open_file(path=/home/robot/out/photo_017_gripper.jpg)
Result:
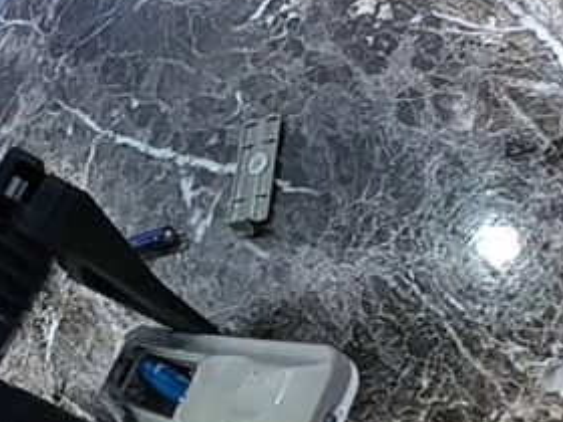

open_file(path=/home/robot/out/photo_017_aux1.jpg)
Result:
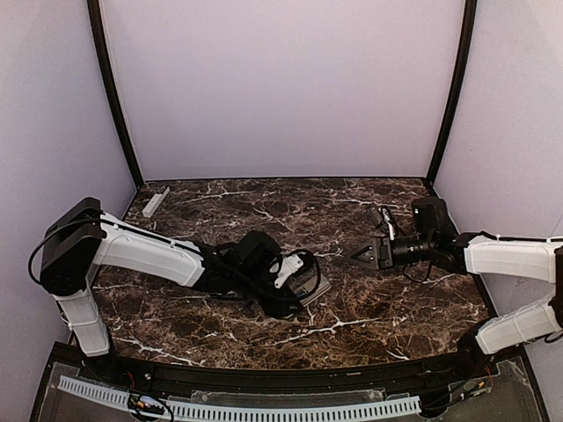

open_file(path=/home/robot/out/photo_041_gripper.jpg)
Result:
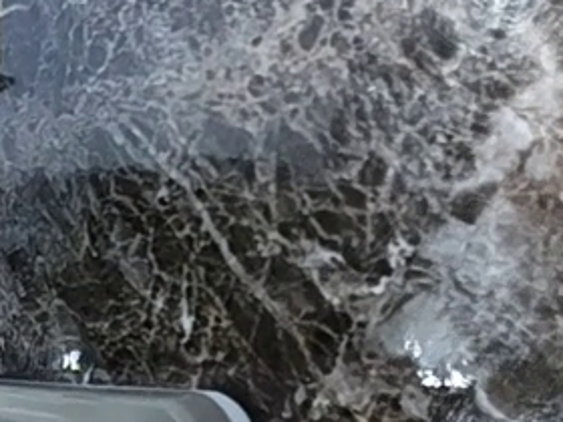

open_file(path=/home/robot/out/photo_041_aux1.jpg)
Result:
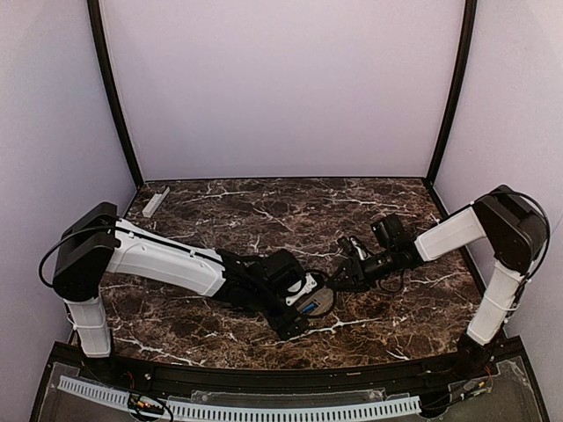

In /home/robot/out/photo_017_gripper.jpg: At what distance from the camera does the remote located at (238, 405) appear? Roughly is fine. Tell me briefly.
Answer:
Maybe 209 millimetres.
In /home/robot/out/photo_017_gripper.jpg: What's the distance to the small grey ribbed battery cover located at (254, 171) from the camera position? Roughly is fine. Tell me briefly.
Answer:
About 330 millimetres from the camera.
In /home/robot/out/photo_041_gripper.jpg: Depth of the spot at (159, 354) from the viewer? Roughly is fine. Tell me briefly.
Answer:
Depth: 133 millimetres.
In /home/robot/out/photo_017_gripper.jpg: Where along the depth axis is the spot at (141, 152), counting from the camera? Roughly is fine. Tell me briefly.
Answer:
About 401 millimetres.
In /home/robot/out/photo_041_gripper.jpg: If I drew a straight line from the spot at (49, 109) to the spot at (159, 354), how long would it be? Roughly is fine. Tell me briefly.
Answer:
Roughly 70 millimetres.
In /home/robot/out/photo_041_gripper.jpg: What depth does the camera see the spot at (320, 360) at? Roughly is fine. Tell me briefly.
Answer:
Looks like 104 millimetres.
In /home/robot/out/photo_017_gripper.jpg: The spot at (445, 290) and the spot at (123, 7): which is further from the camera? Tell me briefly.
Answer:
My answer is the spot at (123, 7).
